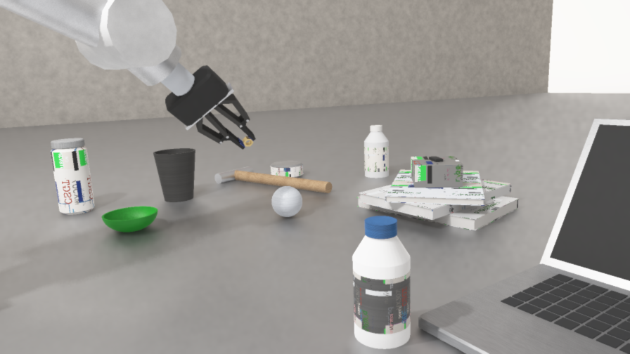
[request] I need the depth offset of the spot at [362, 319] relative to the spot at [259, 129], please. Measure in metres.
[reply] -2.067 m
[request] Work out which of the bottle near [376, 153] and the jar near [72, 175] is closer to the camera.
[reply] the jar
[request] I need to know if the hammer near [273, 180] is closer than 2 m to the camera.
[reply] yes
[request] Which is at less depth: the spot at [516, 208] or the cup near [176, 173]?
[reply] the spot at [516, 208]
